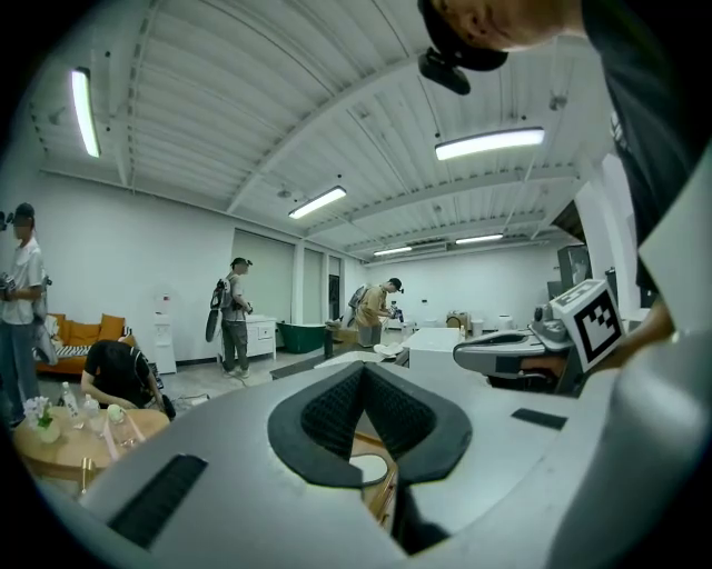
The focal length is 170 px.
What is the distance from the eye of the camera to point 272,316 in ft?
11.348

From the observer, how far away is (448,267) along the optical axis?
4588mm

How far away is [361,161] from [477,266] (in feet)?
13.782

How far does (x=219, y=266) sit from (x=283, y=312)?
172.5cm

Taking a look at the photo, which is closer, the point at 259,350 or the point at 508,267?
the point at 259,350

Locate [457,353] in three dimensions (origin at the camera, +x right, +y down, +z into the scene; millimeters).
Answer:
(118, 86, 178)

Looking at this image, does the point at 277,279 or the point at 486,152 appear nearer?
the point at 486,152

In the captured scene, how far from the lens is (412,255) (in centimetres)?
489.2

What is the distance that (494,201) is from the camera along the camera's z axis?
2539 millimetres

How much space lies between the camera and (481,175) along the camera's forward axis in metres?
1.928

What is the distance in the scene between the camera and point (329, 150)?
1.699 meters

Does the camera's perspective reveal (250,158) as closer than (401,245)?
Yes

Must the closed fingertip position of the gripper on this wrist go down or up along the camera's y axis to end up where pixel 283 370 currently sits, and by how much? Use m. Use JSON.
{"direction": "down", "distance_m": 0.401}

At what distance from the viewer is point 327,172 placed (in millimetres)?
2089

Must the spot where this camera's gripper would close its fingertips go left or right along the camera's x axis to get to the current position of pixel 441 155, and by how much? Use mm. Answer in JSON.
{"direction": "right", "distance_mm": 821}

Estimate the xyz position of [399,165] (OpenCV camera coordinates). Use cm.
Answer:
(53.3, -157.9, 195.7)

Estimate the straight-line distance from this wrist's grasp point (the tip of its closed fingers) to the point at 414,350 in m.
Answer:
1.819

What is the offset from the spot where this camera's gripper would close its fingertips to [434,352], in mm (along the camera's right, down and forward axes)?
(763, 678, 1480)

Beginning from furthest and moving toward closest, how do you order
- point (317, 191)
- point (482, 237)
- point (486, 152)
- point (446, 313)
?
point (446, 313)
point (482, 237)
point (317, 191)
point (486, 152)

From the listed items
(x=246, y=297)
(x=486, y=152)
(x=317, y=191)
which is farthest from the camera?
(x=246, y=297)

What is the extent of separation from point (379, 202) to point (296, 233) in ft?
6.910

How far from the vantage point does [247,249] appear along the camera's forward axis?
306.0cm

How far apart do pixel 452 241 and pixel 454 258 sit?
0.526 metres

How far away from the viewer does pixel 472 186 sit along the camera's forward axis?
6.672 feet

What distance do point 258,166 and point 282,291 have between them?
2.684 meters

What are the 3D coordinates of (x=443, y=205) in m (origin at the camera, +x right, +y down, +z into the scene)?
(1.621, -1.516, 2.920)

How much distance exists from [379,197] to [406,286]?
308.5 cm
